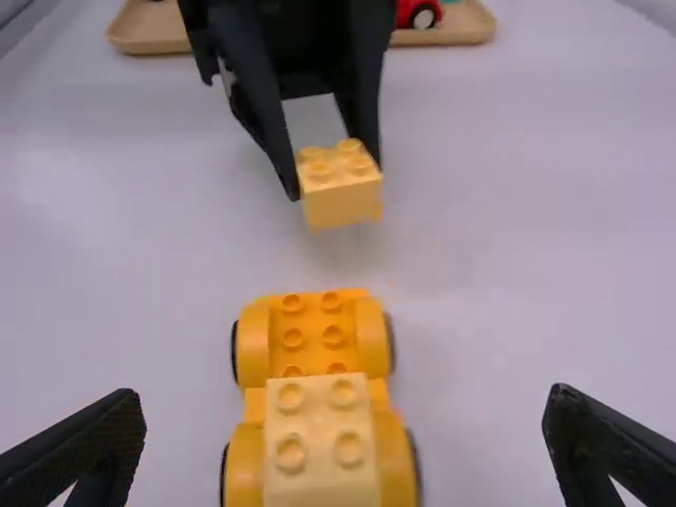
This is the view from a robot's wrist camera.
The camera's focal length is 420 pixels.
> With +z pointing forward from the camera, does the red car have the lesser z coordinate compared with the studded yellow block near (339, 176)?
no
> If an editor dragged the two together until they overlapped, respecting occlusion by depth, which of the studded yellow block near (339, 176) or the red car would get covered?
the red car
